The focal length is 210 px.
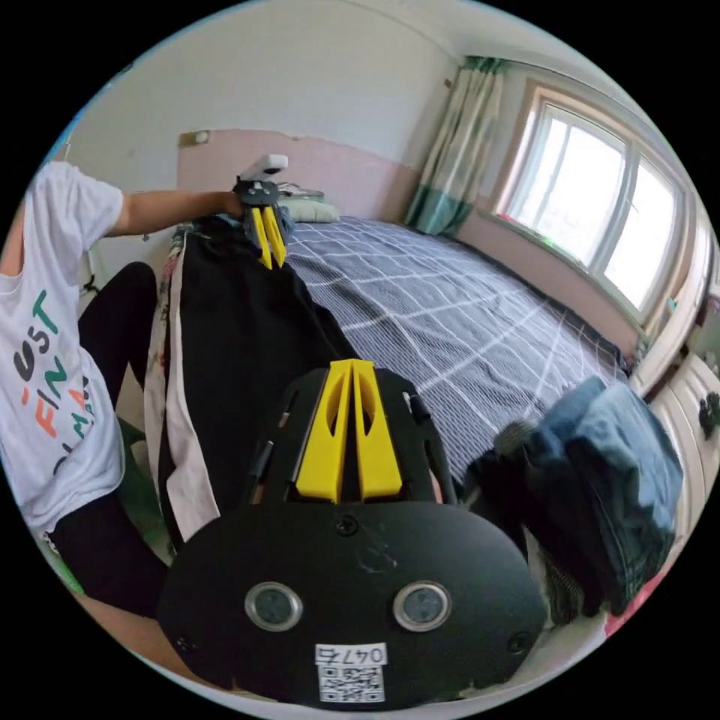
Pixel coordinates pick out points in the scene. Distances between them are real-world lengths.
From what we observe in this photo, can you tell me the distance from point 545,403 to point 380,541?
0.630 metres

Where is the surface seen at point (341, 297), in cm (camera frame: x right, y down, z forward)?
(-5.6, -18.7, 54.8)

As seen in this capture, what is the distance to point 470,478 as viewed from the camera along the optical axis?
0.282 metres

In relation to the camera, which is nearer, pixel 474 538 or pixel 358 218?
pixel 474 538

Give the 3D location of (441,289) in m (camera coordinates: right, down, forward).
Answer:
(0.309, -0.302, 0.756)

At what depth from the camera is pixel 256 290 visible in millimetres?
452

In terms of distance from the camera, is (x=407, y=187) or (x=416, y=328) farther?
(x=407, y=187)

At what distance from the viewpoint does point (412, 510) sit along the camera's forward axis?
1.90 inches

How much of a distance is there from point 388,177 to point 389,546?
7.337ft

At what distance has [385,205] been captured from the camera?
5.358 feet

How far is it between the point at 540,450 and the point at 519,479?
59mm

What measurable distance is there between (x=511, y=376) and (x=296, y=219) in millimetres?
1259

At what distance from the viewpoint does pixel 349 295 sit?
0.545m

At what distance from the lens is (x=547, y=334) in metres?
0.791

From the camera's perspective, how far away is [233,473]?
0.215 m

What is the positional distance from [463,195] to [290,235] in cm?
171.0

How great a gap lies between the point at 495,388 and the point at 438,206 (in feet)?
6.012

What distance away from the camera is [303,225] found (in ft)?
3.286

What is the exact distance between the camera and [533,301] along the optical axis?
1.135 m

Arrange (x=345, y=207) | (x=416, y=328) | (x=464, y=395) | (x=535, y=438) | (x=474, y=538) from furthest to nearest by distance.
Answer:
1. (x=345, y=207)
2. (x=416, y=328)
3. (x=464, y=395)
4. (x=535, y=438)
5. (x=474, y=538)

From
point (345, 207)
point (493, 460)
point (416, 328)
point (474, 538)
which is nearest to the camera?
point (474, 538)

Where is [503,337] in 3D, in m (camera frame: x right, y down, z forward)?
(0.490, -0.100, 0.630)

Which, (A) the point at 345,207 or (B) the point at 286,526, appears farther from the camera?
(A) the point at 345,207
